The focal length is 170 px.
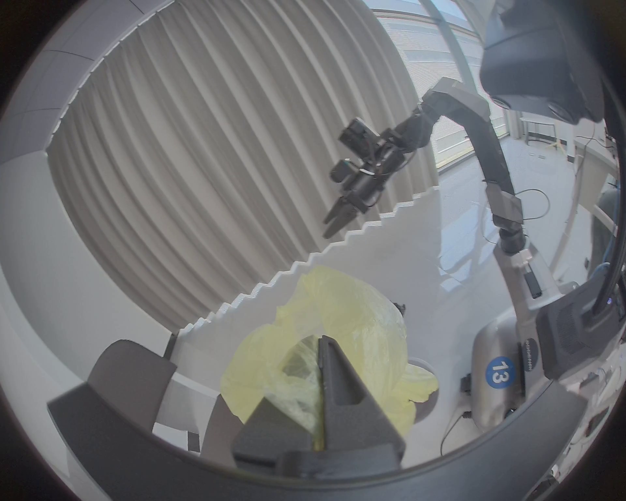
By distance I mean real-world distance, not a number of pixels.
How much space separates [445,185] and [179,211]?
2.51 metres

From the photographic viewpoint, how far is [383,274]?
3.506ft

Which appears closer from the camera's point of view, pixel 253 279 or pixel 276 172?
pixel 276 172

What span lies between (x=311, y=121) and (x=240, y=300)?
171.0 centimetres

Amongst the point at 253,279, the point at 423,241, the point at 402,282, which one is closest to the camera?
the point at 402,282

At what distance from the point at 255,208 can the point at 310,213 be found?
0.45 m

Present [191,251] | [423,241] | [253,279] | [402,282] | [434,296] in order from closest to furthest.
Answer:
[434,296] → [402,282] → [423,241] → [191,251] → [253,279]

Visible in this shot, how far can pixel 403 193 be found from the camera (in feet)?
4.92

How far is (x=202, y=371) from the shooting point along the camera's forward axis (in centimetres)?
106.5

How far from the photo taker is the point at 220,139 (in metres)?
0.97

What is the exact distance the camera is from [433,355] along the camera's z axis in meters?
0.57

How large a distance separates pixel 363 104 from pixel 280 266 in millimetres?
1562

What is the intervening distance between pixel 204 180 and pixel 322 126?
97.9cm

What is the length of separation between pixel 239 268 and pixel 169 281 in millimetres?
738

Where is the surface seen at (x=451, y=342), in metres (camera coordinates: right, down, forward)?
(0.614, 0.409, 0.566)

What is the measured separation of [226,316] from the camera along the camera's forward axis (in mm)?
1518

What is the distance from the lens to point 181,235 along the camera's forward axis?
1212 millimetres

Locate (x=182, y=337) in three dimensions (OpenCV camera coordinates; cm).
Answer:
(-158.1, 104.3, 157.7)

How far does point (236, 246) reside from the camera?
4.306 feet

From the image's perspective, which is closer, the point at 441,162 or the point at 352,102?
the point at 352,102

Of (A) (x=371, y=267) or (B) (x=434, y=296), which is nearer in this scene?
(B) (x=434, y=296)

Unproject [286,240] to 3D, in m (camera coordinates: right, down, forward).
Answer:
(-0.235, -0.091, 1.438)

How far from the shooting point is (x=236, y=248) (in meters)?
1.32
